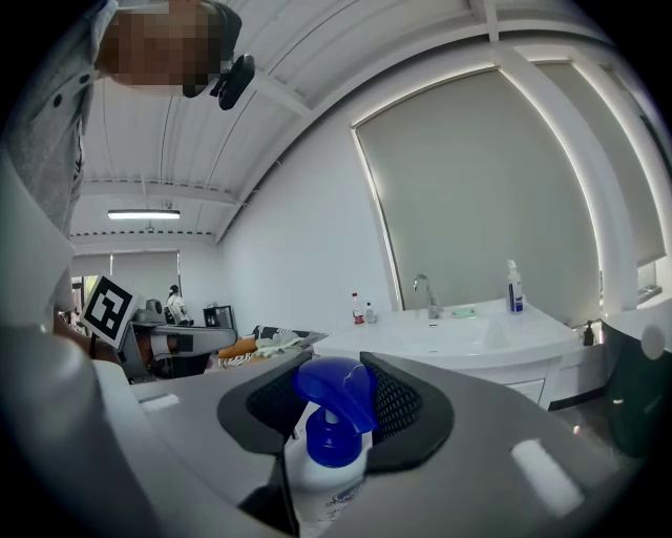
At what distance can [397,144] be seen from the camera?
1009 mm

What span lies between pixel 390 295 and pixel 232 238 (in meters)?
3.06

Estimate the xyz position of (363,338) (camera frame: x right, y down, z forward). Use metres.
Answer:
(0.131, 0.320, 0.707)

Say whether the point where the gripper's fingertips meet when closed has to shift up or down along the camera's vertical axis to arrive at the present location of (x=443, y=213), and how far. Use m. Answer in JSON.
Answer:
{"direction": "up", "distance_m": 0.427}

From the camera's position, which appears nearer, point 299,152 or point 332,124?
point 332,124

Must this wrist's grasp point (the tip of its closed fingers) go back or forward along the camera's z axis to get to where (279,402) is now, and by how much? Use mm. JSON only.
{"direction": "back", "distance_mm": 39}

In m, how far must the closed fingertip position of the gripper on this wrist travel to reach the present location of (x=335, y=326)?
1.22

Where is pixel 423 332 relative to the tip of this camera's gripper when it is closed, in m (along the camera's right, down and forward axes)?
(0.394, 0.218, 0.515)

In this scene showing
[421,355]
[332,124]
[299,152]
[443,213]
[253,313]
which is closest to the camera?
[421,355]

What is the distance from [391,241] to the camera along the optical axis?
112.9cm

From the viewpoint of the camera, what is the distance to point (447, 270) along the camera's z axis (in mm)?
898

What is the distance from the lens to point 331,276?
126.2cm

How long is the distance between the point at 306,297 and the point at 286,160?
1600 mm

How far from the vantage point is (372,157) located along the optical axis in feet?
3.79

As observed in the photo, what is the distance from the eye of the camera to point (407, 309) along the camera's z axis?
107.7 cm

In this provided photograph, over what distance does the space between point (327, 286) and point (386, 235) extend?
61.9 centimetres

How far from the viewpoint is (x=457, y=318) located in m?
0.65

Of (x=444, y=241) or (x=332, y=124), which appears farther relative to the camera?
(x=332, y=124)

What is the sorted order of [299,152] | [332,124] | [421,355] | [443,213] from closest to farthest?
[421,355] → [443,213] → [332,124] → [299,152]

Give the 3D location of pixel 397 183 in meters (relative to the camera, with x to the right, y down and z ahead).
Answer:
(0.462, -0.660, 1.056)

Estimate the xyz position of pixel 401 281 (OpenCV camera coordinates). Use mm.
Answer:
(478, 73, 1101)

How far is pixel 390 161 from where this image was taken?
3.497ft

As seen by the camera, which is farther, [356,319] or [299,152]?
[299,152]

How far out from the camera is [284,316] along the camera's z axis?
171.5cm

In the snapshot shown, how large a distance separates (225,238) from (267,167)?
2203 mm

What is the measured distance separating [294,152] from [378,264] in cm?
156.2

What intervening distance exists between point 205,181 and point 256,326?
7.519 feet
